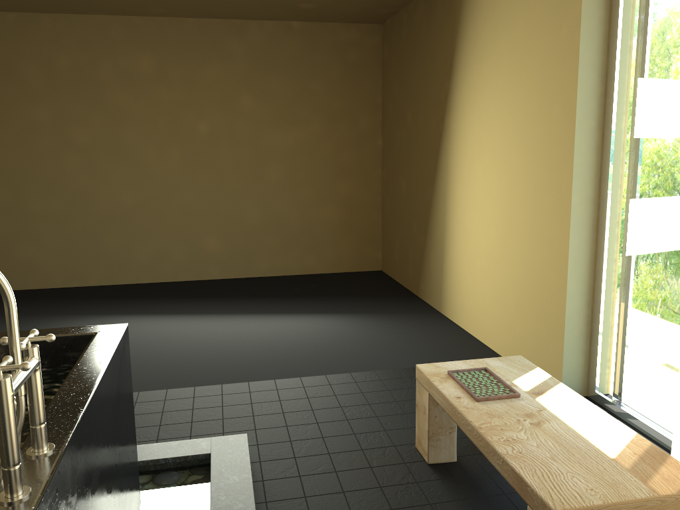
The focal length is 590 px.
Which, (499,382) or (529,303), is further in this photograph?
(529,303)

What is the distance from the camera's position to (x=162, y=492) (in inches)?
92.7

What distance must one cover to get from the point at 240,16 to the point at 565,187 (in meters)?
4.00

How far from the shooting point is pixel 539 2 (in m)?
3.25

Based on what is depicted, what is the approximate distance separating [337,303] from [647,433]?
2.90m

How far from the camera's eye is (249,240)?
630cm

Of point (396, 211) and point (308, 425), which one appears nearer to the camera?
point (308, 425)

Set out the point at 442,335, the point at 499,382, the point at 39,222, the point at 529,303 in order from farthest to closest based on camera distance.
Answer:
1. the point at 39,222
2. the point at 442,335
3. the point at 529,303
4. the point at 499,382

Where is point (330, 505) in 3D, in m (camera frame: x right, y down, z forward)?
(-0.04, 1.00, 2.28)

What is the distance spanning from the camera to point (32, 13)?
5551mm

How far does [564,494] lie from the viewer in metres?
1.64

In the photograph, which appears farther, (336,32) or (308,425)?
(336,32)

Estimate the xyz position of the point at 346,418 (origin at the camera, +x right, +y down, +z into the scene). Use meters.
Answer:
(0.04, 0.88, 3.01)

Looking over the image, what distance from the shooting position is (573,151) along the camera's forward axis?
3.00m

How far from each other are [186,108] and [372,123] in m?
1.95

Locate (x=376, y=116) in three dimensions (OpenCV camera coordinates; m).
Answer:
(0.39, -1.40, 6.38)

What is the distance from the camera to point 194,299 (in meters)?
5.44

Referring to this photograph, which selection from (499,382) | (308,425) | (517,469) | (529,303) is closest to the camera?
(517,469)

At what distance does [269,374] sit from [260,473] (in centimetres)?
113

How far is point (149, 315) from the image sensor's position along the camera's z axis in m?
4.95

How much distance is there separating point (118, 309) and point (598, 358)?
388cm

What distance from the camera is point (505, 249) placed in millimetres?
3771

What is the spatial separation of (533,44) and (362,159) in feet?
10.5
